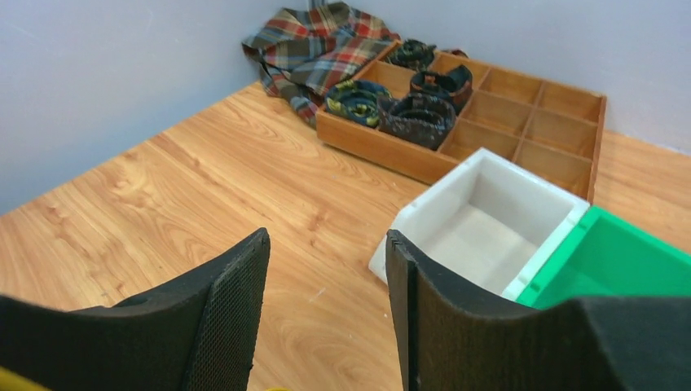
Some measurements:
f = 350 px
lateral offset of the white bin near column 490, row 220 from the gripper fingers? Answer: 0.18 m right.
